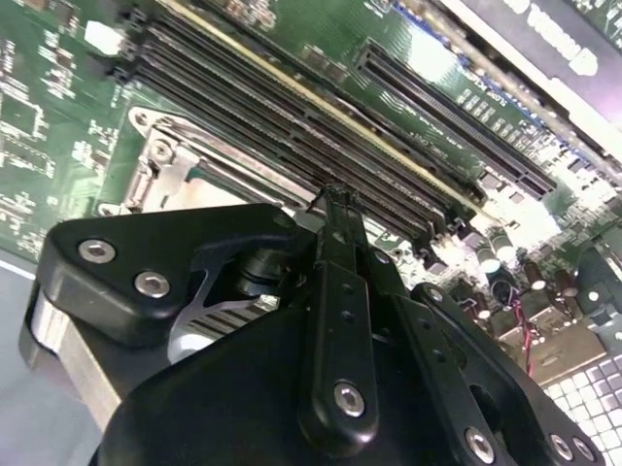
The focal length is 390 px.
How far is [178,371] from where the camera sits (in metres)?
0.062

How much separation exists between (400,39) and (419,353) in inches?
3.98

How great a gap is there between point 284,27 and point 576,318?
0.584 ft

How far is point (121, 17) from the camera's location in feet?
0.385

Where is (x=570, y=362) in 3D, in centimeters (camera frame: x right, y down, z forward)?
(11.8, 5.9, 17.1)

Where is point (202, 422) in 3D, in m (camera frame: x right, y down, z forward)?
(-0.016, 0.028, 0.056)

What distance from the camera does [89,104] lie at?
0.497 feet

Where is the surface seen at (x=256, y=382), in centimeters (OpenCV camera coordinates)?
(-0.9, 2.6, 6.6)

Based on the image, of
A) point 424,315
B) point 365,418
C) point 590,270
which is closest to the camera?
point 365,418

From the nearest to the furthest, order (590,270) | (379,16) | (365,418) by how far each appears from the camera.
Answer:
(365,418) < (379,16) < (590,270)

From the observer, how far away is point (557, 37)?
6.2 centimetres

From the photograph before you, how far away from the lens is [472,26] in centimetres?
6.2

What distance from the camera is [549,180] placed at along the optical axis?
0.145 metres

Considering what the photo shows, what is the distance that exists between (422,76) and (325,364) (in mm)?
108

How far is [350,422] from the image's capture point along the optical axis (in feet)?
0.194

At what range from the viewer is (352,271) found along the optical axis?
0.107 metres

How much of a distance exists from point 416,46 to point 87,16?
4.45 inches

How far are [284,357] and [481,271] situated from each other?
0.466ft

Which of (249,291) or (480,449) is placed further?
(249,291)

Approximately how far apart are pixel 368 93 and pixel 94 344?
0.382 ft

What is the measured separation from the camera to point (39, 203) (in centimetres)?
18.5

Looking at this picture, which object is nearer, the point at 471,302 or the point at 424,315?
the point at 424,315

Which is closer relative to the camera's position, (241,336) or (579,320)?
(241,336)
